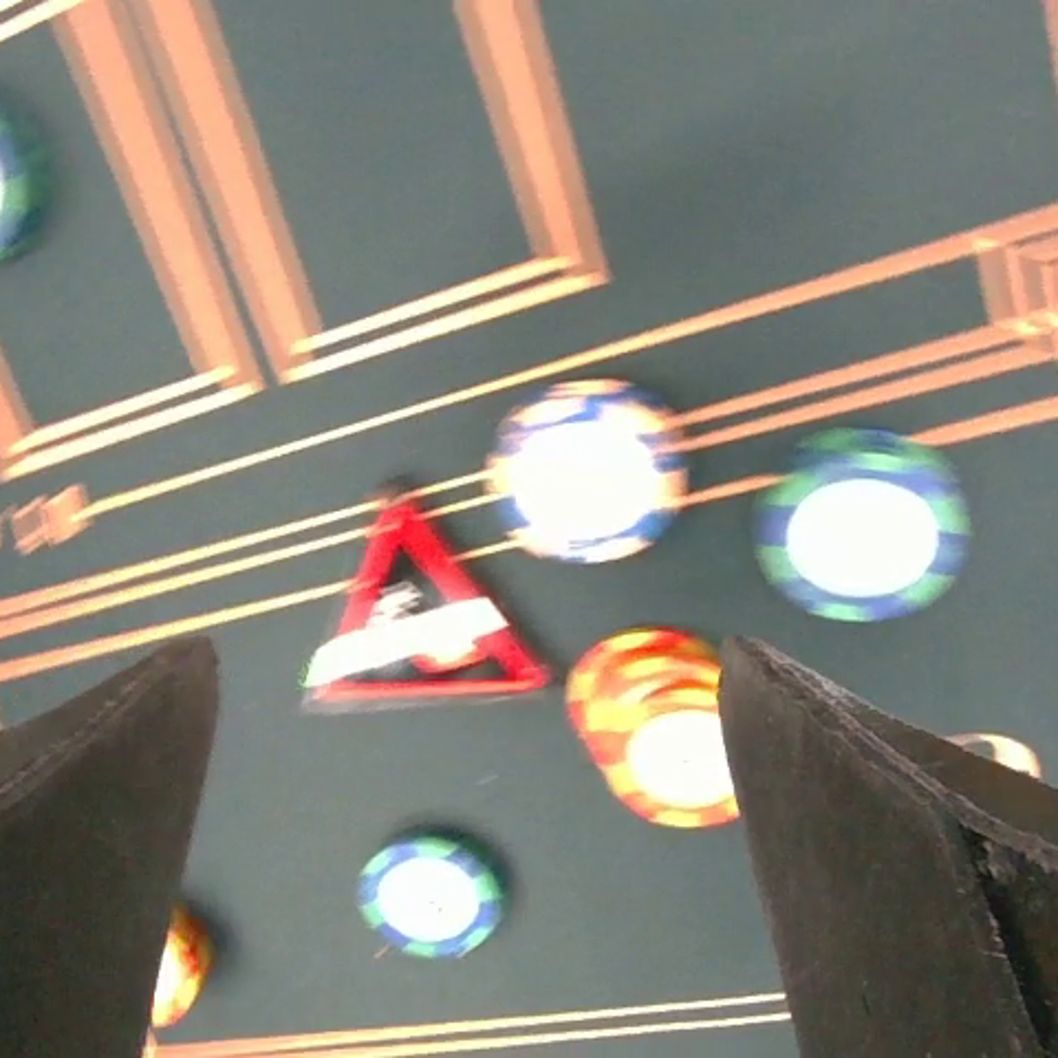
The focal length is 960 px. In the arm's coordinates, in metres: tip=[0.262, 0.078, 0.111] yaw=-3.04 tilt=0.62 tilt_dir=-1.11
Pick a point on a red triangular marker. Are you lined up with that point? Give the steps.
Red triangular marker: pixel (424, 618)
Where the gripper would land if it went straight down: (559, 556)
Offset right in the picture ≈ -0.034 m
Offset up in the picture ≈ -0.018 m
Picture right, in the arm's axes = (cos(yaw), sin(yaw)) = (cos(-3.04), sin(-3.04)) = (-0.995, -0.101)
Picture up, in the arm's axes = (-sin(yaw), cos(yaw)) = (0.101, -0.995)
Move = offset right × picture right + offset up × picture up = -0.034 × (-0.995, -0.101) + (-0.018) × (0.101, -0.995) = (0.032, 0.021) m
Target = tip + move = (0.262, 0.078) + (0.032, 0.021) = (0.294, 0.099) m
Length of the move = √(0.032² + 0.021²) = 0.038 m
Lined up (within 0.02 m)? 0.038 ≥ 0.02, so no
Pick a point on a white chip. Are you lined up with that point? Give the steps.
White chip: pixel (585, 470)
Where the gripper would land if it went straight down: (559, 556)
Offset right in the picture ≈ 0.008 m
Offset up in the picture ≈ 0.024 m
Picture right, in the arm's axes = (cos(yaw), sin(yaw)) = (cos(-3.04), sin(-3.04)) = (-0.995, -0.101)
Picture up, in the arm's axes = (-sin(yaw), cos(yaw)) = (0.101, -0.995)
Move = offset right × picture right + offset up × picture up = 0.008 × (-0.995, -0.101) + 0.024 × (0.101, -0.995) = (-0.006, -0.025) m
Target = tip + move = (0.262, 0.078) + (-0.006, -0.025) = (0.256, 0.053) m
Length of the move = √((-0.006)² + (-0.025)²) = 0.026 m
Lined up (within 0.02 m)? 0.026 ≥ 0.02, so no
